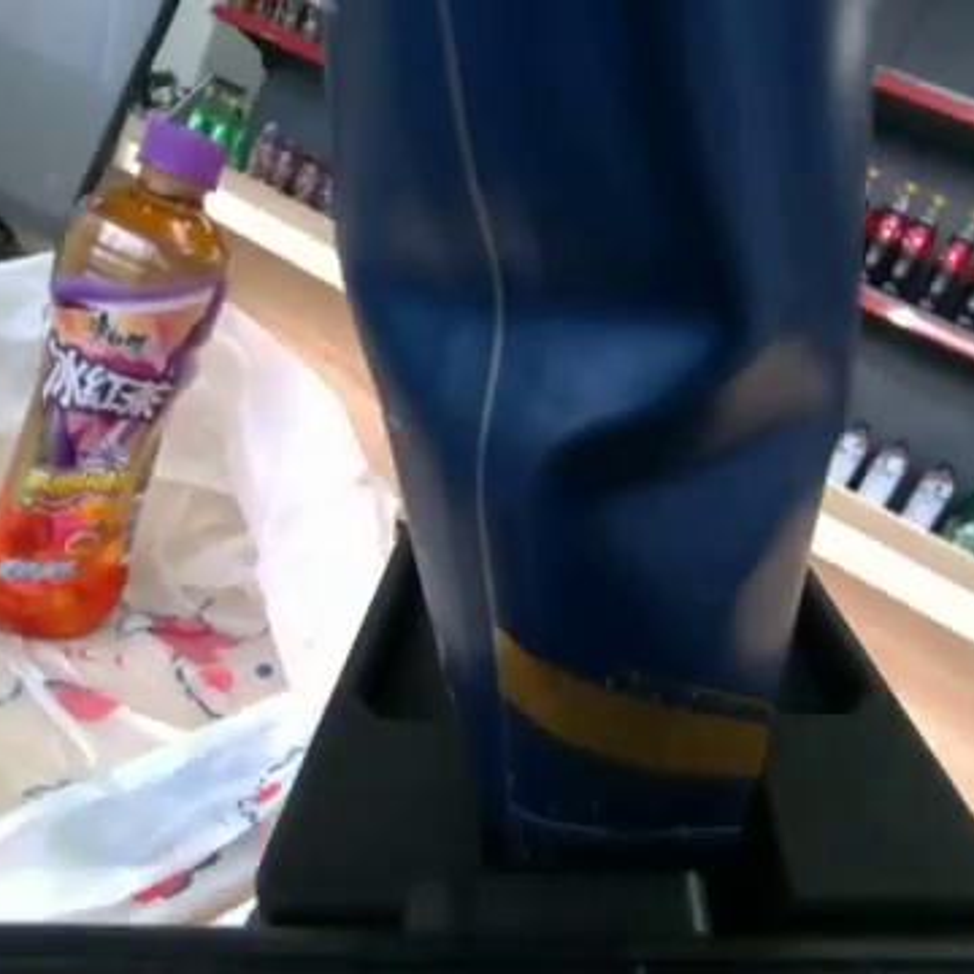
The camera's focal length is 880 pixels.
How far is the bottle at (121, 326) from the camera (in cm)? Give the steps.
Physical size ≈ 22.3 cm
Edge pixels: (20, 634), (187, 131)
Size in the image = sqrt((187 - 20)^2 + (634 - 131)^2) = 530 px
Depth = focal length * physical size / size in the image = 880 * 22.3 / 530 = 37.0 cm
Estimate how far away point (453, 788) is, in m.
0.073
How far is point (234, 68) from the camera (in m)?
2.037
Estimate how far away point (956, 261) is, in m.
1.780
